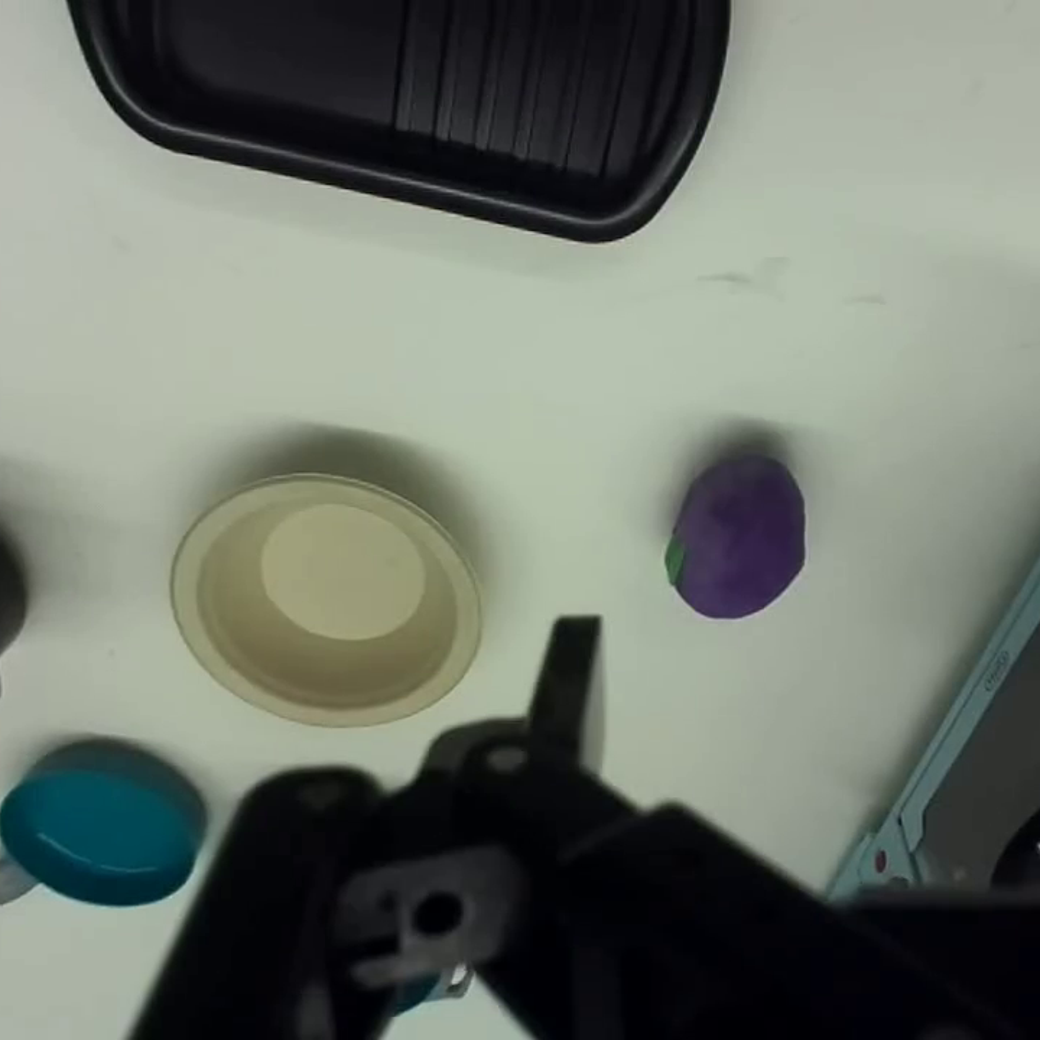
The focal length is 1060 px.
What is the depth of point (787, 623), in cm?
61.1
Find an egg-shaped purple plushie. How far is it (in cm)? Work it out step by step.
Pixel: (738, 536)
Edges: (735, 458), (735, 617)
Apparent span = 617 - 458 = 159 px
Physical span ~ 7.9 cm
Distance from the camera = focal length * physical span / apparent span = 1060 * 7.9 / 159 = 52.7 cm
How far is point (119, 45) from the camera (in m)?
0.43
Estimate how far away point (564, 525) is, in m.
0.57
